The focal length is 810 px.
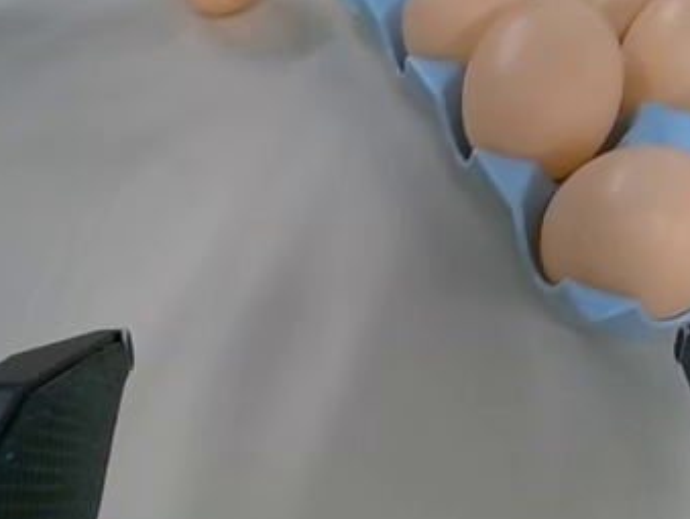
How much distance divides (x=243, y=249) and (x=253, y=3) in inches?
5.95

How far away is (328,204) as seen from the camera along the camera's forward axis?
0.24 m

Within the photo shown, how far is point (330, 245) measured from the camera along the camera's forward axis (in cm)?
23.2

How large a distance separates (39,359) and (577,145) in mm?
155

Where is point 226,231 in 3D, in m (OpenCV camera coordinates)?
(-0.034, -0.008, 0.239)

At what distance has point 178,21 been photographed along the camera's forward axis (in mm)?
334

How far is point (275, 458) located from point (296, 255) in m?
0.07

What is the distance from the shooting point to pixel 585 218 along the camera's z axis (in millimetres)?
181

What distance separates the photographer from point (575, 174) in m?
0.19

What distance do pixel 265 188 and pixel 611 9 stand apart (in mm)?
119

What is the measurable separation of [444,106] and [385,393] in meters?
0.08

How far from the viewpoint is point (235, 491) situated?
177mm

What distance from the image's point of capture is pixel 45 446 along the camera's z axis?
0.07 meters

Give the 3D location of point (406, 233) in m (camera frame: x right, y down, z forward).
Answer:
(0.018, -0.008, 0.235)

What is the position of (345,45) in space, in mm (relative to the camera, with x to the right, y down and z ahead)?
(0, -83, 315)

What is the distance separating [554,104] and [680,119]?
3.4 cm

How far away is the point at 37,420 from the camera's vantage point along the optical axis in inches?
2.91

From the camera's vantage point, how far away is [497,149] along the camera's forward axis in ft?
0.68
